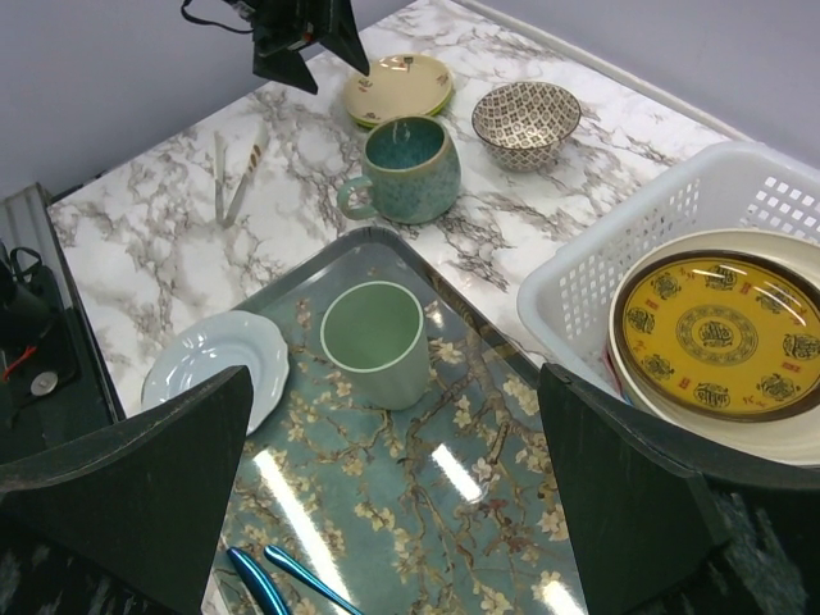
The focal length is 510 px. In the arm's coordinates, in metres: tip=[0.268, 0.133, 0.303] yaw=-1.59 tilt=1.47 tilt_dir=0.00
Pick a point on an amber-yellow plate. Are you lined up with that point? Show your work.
Amber-yellow plate: pixel (719, 332)
Spot straight below the gripper: (461, 544)
Error right in the picture ~ 0.210 m
Error up in the picture ~ 0.133 m
Picture right, in the arm's axes = (cos(yaw), sin(yaw)) = (cos(-1.59), sin(-1.59)) = (-0.019, -1.000)
Picture up, in the arm's axes = (-sin(yaw), cos(yaw)) = (1.000, -0.019)
Move = error right * picture right + error up * picture up = 0.210 * (-0.019, -1.000) + 0.133 * (1.000, -0.019) = (0.129, -0.213) m
Goal = tip + move = (0.268, 0.133) + (0.129, -0.213) = (0.397, -0.080) m
Length of the move = sqrt(0.129**2 + (-0.213)**2) = 0.249 m
Lined up (within 0.02 m)? 0.249 >= 0.02, so no
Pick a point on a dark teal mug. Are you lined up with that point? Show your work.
Dark teal mug: pixel (423, 173)
Spot straight below the gripper: (461, 544)
Error right in the picture ~ -0.013 m
Error up in the picture ~ 0.329 m
Picture right, in the arm's axes = (cos(yaw), sin(yaw)) = (cos(-1.59), sin(-1.59)) = (-0.019, -1.000)
Picture up, in the arm's axes = (-sin(yaw), cos(yaw)) = (1.000, -0.019)
Move = error right * picture right + error up * picture up = -0.013 * (-0.019, -1.000) + 0.329 * (1.000, -0.019) = (0.329, 0.007) m
Goal = tip + move = (0.268, 0.133) + (0.329, 0.007) = (0.597, 0.140) m
Length of the move = sqrt(0.329**2 + 0.007**2) = 0.329 m
Lined up (within 0.02 m)? 0.329 >= 0.02, so no
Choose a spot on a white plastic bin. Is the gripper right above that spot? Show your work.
White plastic bin: pixel (736, 185)
Spot straight below the gripper: (461, 544)
Error right in the picture ~ 0.259 m
Error up in the picture ~ 0.263 m
Picture right, in the arm's axes = (cos(yaw), sin(yaw)) = (cos(-1.59), sin(-1.59)) = (-0.019, -1.000)
Picture up, in the arm's axes = (-sin(yaw), cos(yaw)) = (1.000, -0.019)
Move = error right * picture right + error up * picture up = 0.259 * (-0.019, -1.000) + 0.263 * (1.000, -0.019) = (0.258, -0.264) m
Goal = tip + move = (0.268, 0.133) + (0.258, -0.264) = (0.526, -0.131) m
Length of the move = sqrt(0.258**2 + (-0.264)**2) = 0.369 m
Lined up (within 0.02 m)? 0.369 >= 0.02, so no
